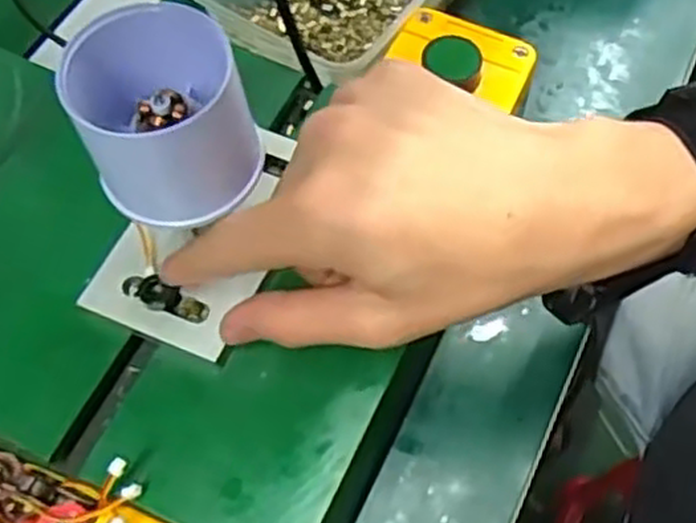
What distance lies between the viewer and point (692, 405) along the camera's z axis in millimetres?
468

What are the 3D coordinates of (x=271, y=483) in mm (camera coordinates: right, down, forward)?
(-26, 79, 305)

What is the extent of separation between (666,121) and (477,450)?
170 millimetres

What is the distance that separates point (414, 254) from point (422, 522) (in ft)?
0.501

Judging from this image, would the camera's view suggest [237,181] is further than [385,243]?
Yes

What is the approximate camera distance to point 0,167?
36.9 cm

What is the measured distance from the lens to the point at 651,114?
0.961ft

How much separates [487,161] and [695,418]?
26.9 cm

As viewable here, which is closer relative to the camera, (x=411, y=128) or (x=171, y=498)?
(x=411, y=128)

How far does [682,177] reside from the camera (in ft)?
0.896

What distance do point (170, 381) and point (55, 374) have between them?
0.043 m

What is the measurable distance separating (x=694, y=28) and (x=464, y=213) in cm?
30.9

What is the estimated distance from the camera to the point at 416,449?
374mm

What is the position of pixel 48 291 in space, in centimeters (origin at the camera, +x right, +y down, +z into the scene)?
(-11.5, 1.1, 34.2)

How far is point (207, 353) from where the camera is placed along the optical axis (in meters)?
0.319

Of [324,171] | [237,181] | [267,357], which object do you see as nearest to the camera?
[324,171]

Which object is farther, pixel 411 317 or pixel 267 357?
pixel 267 357

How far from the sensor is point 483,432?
14.86 inches

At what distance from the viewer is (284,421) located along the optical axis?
315mm

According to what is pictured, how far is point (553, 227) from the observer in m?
0.260

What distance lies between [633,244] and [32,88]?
0.898ft

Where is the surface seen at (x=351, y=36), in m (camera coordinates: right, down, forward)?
(0.003, -0.125, 0.461)

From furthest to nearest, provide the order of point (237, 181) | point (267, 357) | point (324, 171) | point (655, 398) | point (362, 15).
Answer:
1. point (655, 398)
2. point (362, 15)
3. point (267, 357)
4. point (237, 181)
5. point (324, 171)
